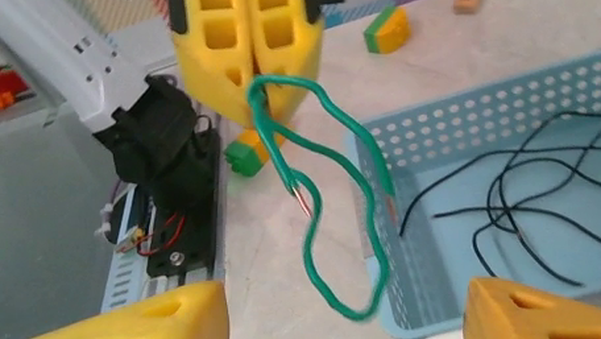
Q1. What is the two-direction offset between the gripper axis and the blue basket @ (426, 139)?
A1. Right by 3.2 inches, down by 6.6 inches.

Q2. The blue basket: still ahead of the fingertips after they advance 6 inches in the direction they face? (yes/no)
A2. Yes.

